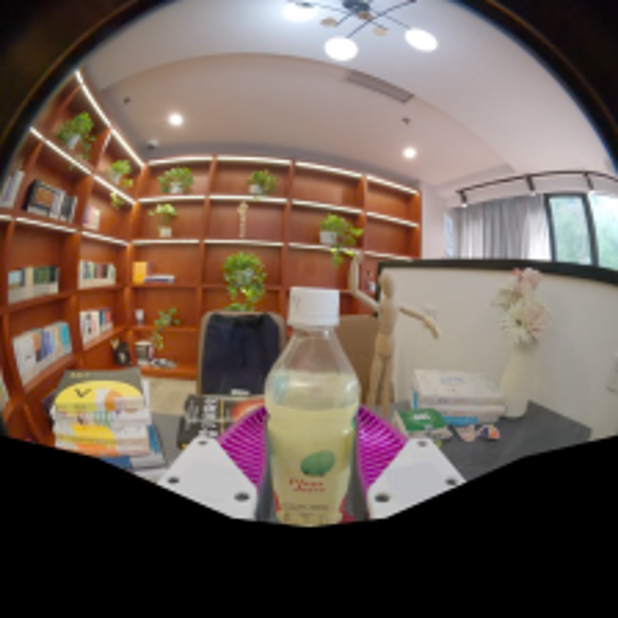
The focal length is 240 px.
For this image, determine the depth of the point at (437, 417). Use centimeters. 35.9 centimeters
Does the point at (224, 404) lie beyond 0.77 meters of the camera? no
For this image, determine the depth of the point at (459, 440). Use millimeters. 376 millimeters
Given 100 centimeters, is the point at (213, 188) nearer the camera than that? no
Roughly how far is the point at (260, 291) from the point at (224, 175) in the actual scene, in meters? 1.319 meters
